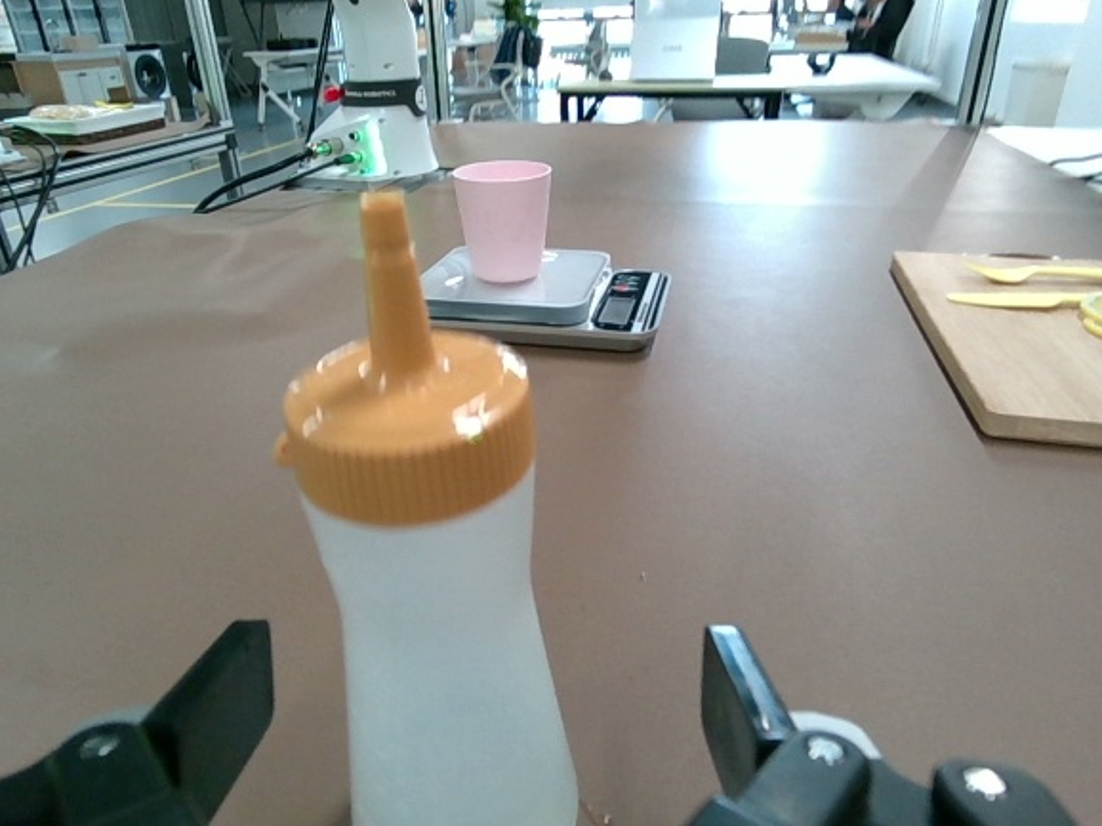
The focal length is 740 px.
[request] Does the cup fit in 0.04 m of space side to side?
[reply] nope
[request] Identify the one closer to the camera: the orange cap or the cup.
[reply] the orange cap
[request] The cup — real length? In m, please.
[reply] 0.094 m
